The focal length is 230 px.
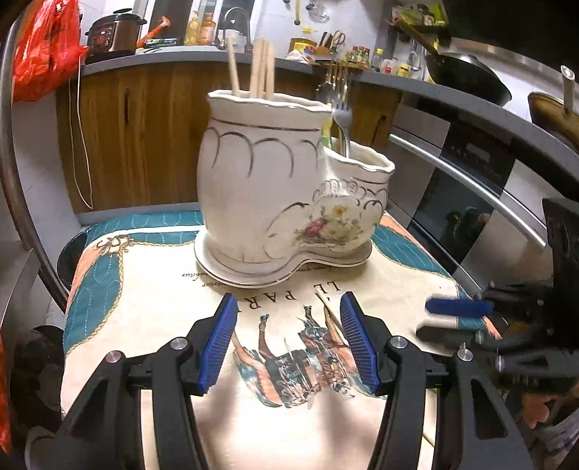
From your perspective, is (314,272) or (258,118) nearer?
(258,118)

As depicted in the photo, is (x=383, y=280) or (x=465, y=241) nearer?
(x=383, y=280)

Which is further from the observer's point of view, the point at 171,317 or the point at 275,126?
the point at 171,317

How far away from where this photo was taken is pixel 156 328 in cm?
14.5

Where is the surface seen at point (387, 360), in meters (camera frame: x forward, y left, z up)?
(0.070, -0.035, -0.045)

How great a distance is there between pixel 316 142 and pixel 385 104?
2.155 ft

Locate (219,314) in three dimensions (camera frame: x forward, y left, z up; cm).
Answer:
(9.9, 3.2, -3.6)

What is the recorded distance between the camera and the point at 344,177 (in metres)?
0.18

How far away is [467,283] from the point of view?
1.410ft

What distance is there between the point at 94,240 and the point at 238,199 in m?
0.20

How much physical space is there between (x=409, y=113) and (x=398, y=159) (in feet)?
0.48

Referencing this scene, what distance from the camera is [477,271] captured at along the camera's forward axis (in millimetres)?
407

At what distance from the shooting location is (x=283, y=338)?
166mm

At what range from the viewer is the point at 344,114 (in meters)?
0.22

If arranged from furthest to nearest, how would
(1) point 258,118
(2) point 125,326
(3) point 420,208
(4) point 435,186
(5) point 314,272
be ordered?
(3) point 420,208 → (4) point 435,186 → (5) point 314,272 → (2) point 125,326 → (1) point 258,118

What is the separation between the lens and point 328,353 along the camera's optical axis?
161 millimetres

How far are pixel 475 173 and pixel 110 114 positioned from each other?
48.36 inches

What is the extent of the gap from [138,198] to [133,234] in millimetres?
924

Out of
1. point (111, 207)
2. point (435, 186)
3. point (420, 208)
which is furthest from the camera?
point (111, 207)

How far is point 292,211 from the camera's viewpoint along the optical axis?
15.2 cm

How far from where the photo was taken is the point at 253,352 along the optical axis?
0.15 m

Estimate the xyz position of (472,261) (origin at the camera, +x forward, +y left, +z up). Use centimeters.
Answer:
(42.3, -42.8, -5.9)

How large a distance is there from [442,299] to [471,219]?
0.40 meters
